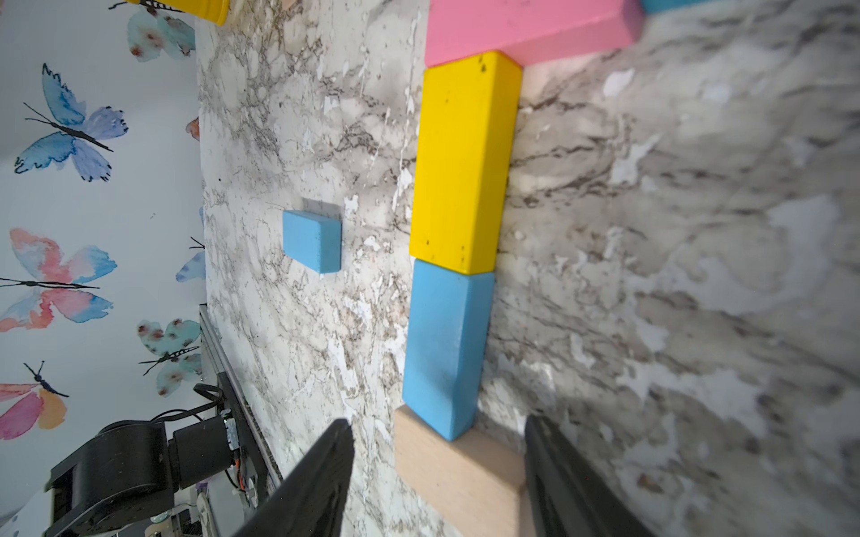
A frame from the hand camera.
Lining the jaws up with the pink block at pixel (x=539, y=30) requires a translation of 0.025 m to the right and 0.103 m up.
The in-plane displacement between the gripper axis and the yellow block at pixel (x=473, y=86) amounts to 0.011 m to the right and 0.092 m up.
Reaching the light blue block at pixel (x=452, y=299) means the fingers travel 0.006 m to the right, 0.033 m up and 0.024 m forward.
The distance from the camera to the yellow block at pixel (x=473, y=86) is 0.088 m.
